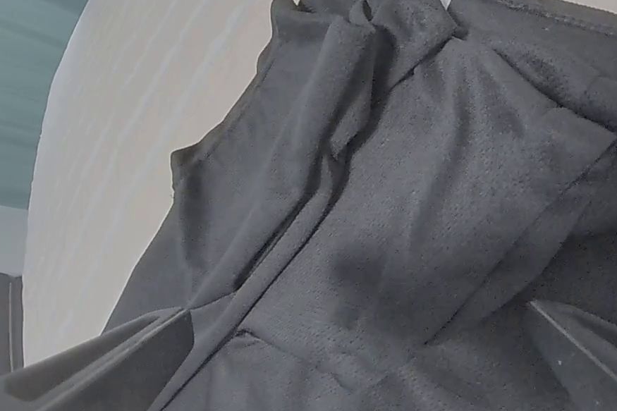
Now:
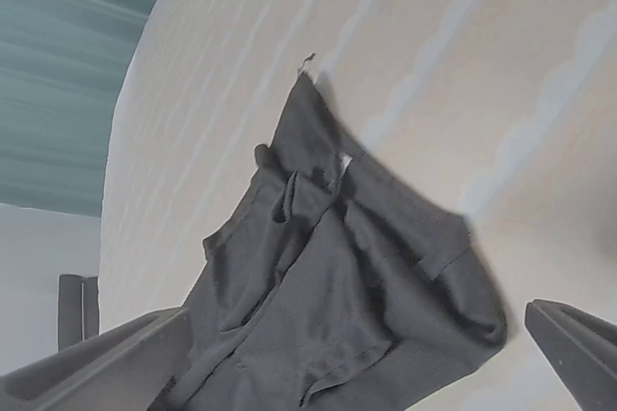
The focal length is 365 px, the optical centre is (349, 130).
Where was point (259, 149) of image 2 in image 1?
[280, 8]
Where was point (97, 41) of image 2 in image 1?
[37, 11]
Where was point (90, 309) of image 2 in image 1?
[16, 309]
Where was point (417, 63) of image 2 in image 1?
out of view
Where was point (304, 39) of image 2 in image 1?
out of view
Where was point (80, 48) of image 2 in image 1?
[20, 16]
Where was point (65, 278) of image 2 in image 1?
out of view
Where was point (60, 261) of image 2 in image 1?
out of view
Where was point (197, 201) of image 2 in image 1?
[154, 139]
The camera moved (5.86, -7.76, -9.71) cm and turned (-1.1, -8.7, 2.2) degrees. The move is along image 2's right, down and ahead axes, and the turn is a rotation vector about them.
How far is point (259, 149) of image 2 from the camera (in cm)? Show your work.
Same point in image 1: (280, 8)
Lens distortion: small
Without the rotation = (280, 8) rotated by (1.1, 8.7, -2.2) degrees = (331, 4)
Disparity in y = 4 − 149 = -145 px
Pixels from centre = 4 − 130 = -126 px
Depth = (focal length × move down − pixels from centre × move ahead) ÷ disparity = (365 × (-7.76) − (-126) × (-9.71)) ÷ (-145) = (-2832.4 − 1223.46) ÷ (-145) = -4055.86 ÷ (-145) = 28.0 cm
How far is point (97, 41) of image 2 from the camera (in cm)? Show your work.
Same point in image 1: (37, 11)
Lens distortion: too large to triangulate
Depth by eye ≈ 152.6 cm
